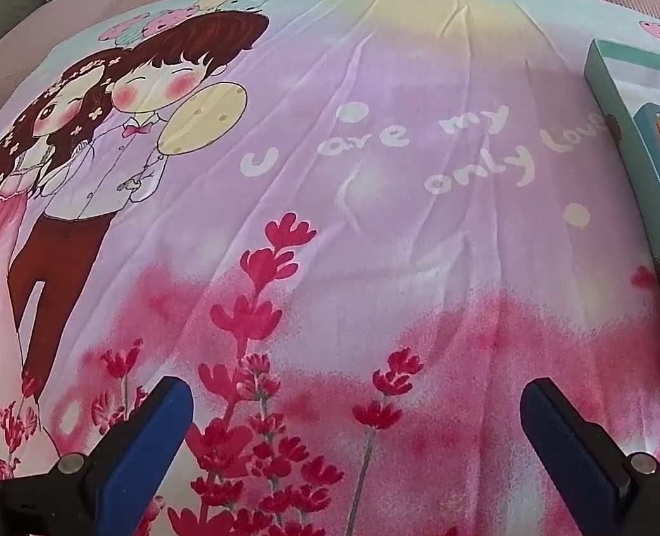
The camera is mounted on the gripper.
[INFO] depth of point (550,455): 8 centimetres
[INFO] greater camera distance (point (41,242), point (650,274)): point (41,242)
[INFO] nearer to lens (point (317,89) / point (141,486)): point (141,486)
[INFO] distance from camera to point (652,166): 13 centimetres
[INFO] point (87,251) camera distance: 19 centimetres
